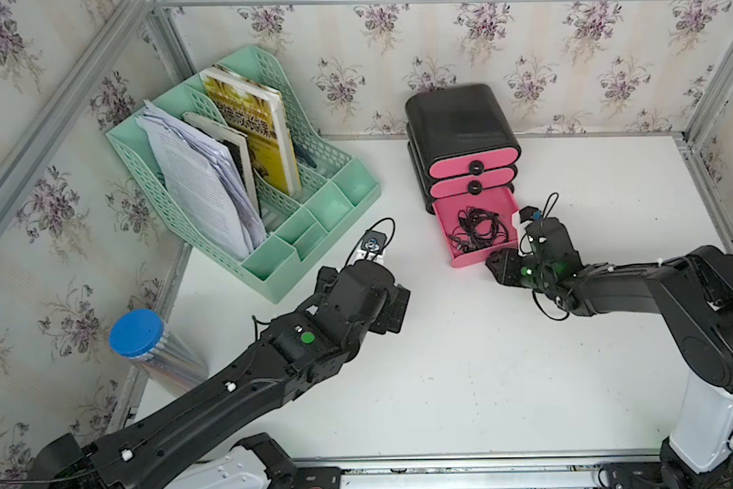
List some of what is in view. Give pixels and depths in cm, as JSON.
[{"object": "pink middle drawer", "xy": [474, 184], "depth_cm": 101.4}, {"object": "black pink drawer cabinet", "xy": [461, 141], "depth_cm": 97.9}, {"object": "pink top drawer", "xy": [473, 164], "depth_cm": 96.9}, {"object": "yellow book", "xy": [252, 108], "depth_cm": 94.1}, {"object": "white paper stack", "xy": [229, 214], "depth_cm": 87.6}, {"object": "green plastic file organizer", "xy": [302, 227], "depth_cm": 99.1}]
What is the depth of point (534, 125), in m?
1.253
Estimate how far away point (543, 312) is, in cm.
85.7
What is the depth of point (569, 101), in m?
1.213
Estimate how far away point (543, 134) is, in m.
1.267
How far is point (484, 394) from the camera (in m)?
0.847
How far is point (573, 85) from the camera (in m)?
1.172
